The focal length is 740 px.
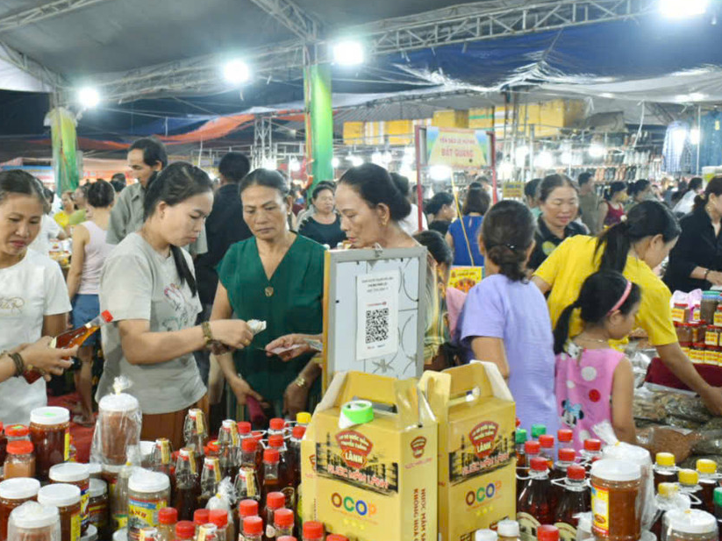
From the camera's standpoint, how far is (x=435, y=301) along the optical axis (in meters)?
2.67

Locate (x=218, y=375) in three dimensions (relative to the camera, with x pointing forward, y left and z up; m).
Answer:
(3.07, 0.60, -0.44)

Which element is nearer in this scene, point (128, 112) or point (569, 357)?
point (569, 357)

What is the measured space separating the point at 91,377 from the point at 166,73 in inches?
316

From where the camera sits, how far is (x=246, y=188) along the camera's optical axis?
8.84 feet

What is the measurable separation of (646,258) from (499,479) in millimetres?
2440

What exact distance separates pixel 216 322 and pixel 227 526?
102 centimetres

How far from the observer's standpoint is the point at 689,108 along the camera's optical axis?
35.5 feet

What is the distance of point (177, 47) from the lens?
11384mm

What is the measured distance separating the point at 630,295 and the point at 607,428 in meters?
0.52

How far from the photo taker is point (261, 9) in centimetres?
980

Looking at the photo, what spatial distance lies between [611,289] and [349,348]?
130 centimetres

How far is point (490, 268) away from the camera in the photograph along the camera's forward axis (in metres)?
2.98

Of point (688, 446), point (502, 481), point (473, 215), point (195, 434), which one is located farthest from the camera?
point (473, 215)

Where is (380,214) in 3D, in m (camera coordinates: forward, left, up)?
(2.66, -0.07, 0.20)

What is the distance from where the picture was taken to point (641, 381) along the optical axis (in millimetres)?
3896

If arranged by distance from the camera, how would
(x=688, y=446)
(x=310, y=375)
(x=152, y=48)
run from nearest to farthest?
1. (x=310, y=375)
2. (x=688, y=446)
3. (x=152, y=48)

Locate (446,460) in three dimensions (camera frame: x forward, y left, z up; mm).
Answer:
(1282, -147, -328)

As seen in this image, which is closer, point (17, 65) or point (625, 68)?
point (625, 68)

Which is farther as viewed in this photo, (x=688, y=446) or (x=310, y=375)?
(x=688, y=446)

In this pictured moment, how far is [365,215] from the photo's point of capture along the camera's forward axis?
264 cm

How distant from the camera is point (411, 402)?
126 centimetres

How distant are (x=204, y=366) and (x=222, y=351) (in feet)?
5.30
